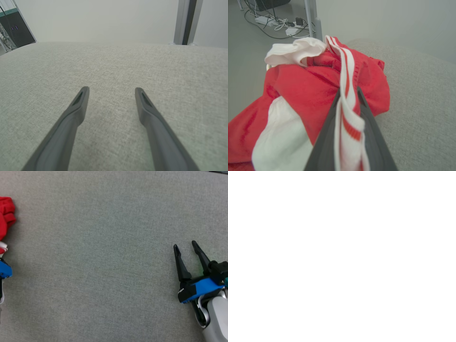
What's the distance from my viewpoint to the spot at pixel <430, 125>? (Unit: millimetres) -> Around 166 mm.
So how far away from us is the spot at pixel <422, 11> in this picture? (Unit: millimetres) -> Around 419 mm.
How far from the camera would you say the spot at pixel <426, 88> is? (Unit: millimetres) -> Around 221 mm.
